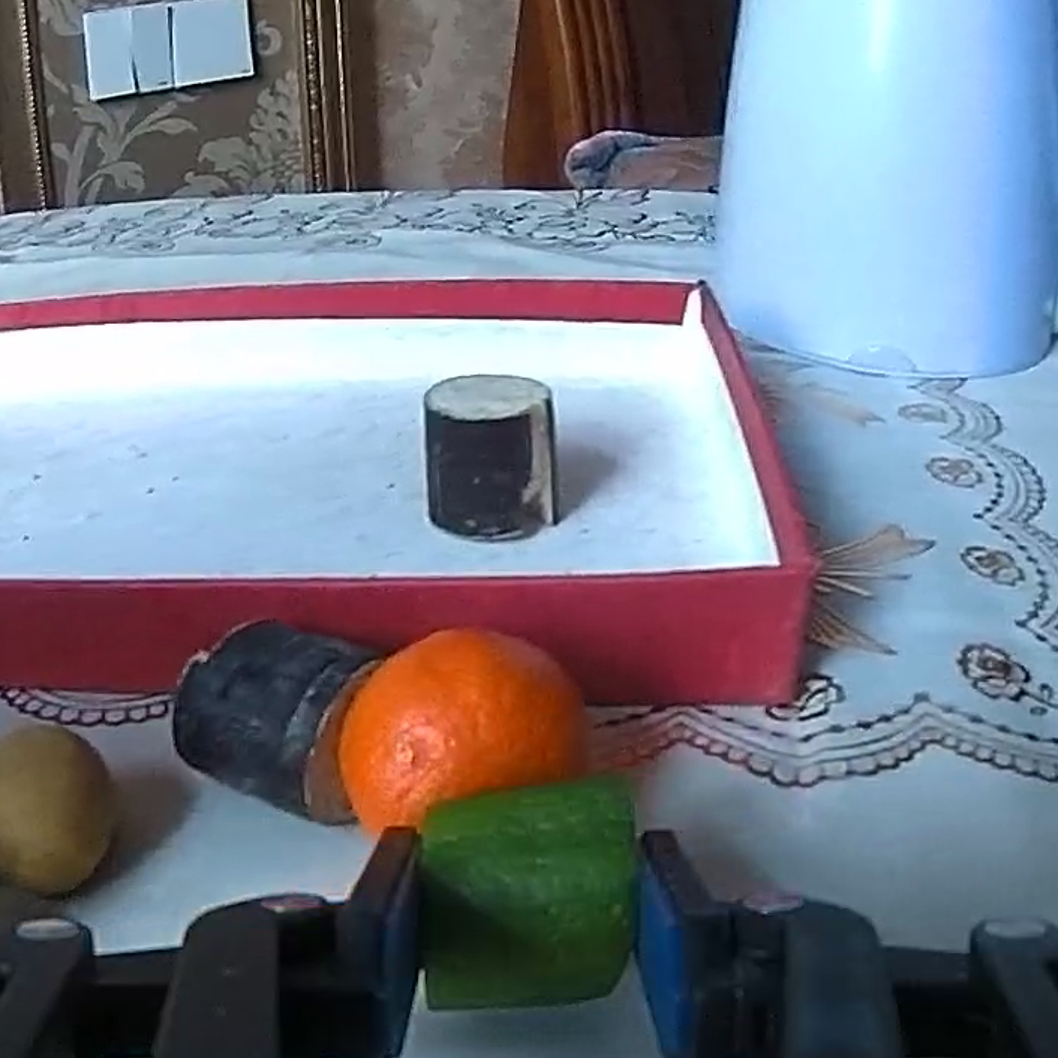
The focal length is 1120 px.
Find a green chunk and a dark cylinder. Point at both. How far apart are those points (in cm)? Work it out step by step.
Green chunk: at (523, 875), depth ≈ 13.2 cm
Dark cylinder: at (489, 429), depth ≈ 27.8 cm
Gap across the image ≈ 7.4 cm
Depth gap = 27.8 - 13.2 = 14.6 cm
Straight-line distance = √(gap across the image² + depth gap²) = √(7.4² + 14.6²) = 16.4 cm
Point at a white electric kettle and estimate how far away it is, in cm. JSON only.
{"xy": [905, 185], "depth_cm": 38.8}
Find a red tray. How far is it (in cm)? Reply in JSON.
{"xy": [65, 490], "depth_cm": 33.1}
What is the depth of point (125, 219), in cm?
67.5
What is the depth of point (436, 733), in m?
0.175
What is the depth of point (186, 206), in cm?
69.1
